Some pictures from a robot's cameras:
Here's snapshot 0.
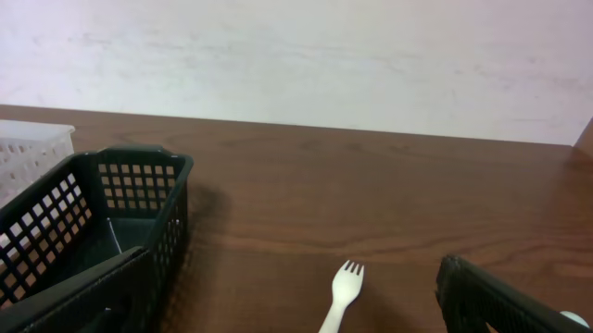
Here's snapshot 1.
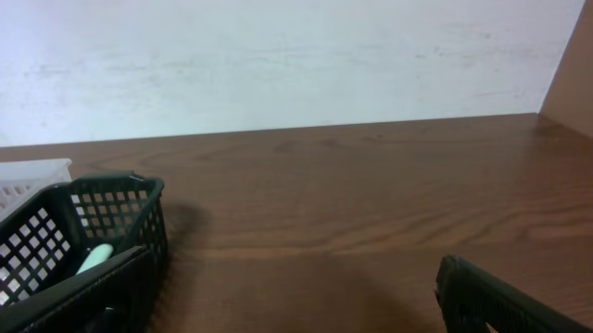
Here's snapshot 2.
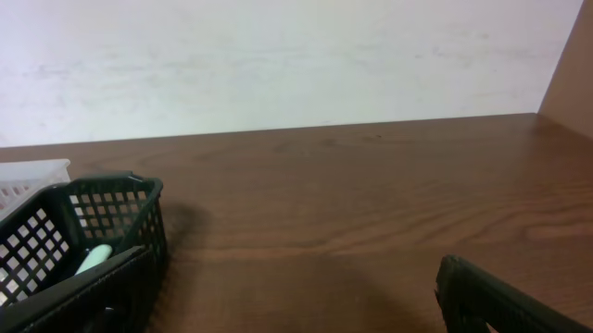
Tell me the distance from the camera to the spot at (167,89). 0.563 m.
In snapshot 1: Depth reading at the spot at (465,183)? 0.428 m.
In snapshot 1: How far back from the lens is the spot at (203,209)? 0.404 m.
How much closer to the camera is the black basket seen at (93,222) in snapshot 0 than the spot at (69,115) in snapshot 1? 0.254 m.
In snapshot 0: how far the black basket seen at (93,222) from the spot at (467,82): 0.636 m.
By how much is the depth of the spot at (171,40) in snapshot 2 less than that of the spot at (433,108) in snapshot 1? 0.104 m.
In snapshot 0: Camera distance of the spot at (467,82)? 0.561 m.
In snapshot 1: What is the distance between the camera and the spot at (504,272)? 0.295 m.
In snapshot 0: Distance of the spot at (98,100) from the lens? 0.616 m.
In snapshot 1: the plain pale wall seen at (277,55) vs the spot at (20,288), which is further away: The plain pale wall seen at (277,55).
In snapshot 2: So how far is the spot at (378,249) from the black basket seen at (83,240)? 0.327 m.
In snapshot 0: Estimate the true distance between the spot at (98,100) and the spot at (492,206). 0.736 m.
